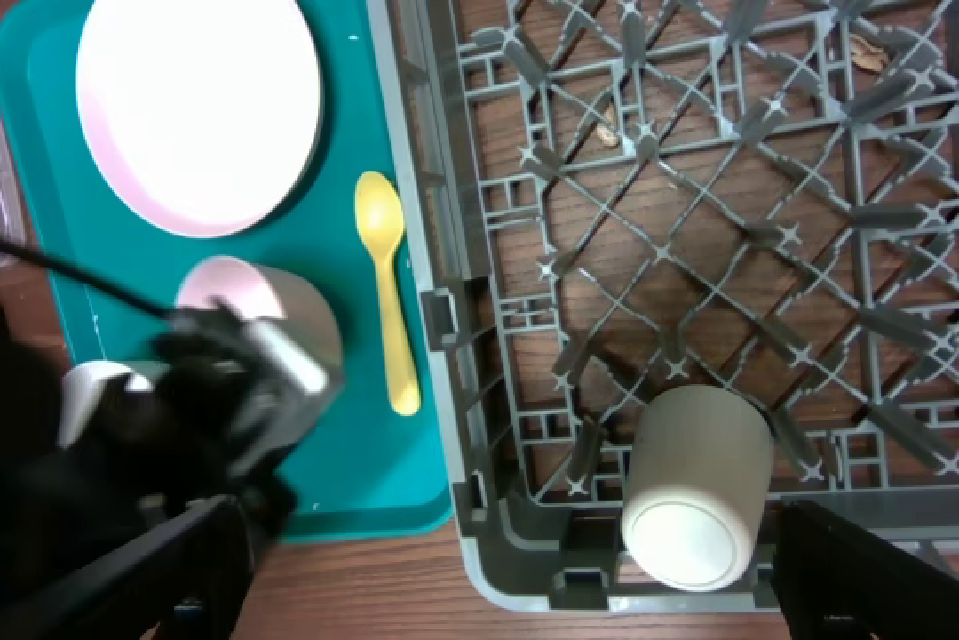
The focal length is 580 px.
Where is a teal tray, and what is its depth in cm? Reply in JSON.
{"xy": [363, 470], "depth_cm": 41.1}
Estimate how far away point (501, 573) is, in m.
0.29
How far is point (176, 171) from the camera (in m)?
0.40
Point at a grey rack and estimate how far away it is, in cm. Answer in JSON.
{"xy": [938, 168], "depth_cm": 28.5}
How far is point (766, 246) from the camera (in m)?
0.31
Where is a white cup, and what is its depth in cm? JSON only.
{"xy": [698, 479], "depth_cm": 24.9}
